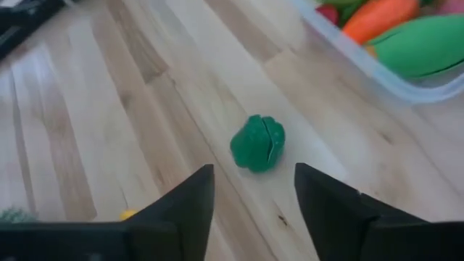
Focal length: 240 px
Q: gripper needs to line up with the dark green lobed toy vegetable seen at 258,141 — move left or right?
1: left 2: right
A: 2
Q: right or left: where does the dark green lobed toy vegetable seen at 258,141 have to go to get to the orange carrot seen at 382,14?
1: right 2: left
A: 1
Q: Would moving the gripper ahead by 8cm leave its fingertips short of the orange carrot seen at 382,14?
1: No 2: Yes
A: 2
Q: The dark green lobed toy vegetable seen at 258,141 stays where it is. Does the orange carrot seen at 382,14 need to move up or down in the image to get there?
1: down 2: up
A: 1
